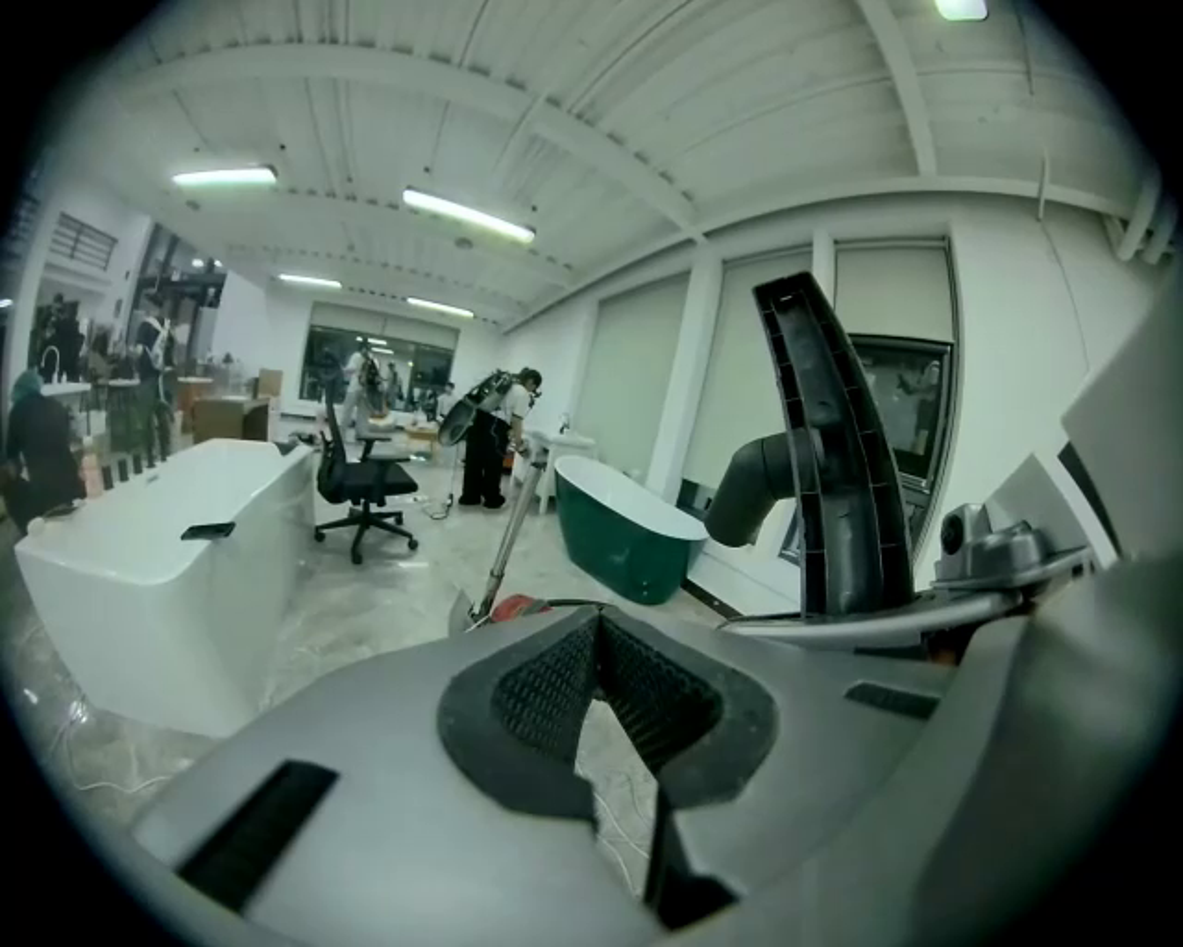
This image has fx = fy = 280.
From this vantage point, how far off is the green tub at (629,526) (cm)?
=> Depth: 152.5 centimetres.
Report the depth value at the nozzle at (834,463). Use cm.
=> About 11.8 centimetres.
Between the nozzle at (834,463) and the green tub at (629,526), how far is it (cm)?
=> 144.6 centimetres or so.
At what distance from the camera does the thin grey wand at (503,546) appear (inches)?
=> Its depth is about 25.8 inches.
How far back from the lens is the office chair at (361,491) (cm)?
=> I'd say 126.3 centimetres.
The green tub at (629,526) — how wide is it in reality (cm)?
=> Around 97.4 centimetres across.
